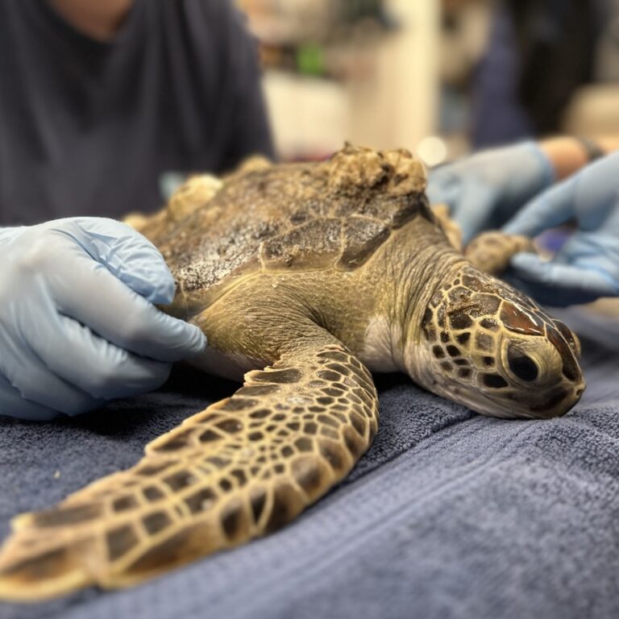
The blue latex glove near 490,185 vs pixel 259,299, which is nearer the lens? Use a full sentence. Measured from the camera, the closer of the blue latex glove near 490,185 and pixel 259,299 is pixel 259,299.
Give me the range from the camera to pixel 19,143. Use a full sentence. The estimated depth of pixel 19,143 from the camera is 0.744 meters.
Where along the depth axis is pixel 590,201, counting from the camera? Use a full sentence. The depth of pixel 590,201 is 0.612 meters.
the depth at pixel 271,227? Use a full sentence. Looking through the camera, pixel 271,227 is about 0.503 meters away.
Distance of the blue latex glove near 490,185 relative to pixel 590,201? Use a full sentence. Taking depth into account, pixel 590,201 and the blue latex glove near 490,185 are 0.092 meters apart.
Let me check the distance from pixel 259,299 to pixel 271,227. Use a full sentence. Between pixel 259,299 and pixel 271,227, the distance is 0.048 meters.
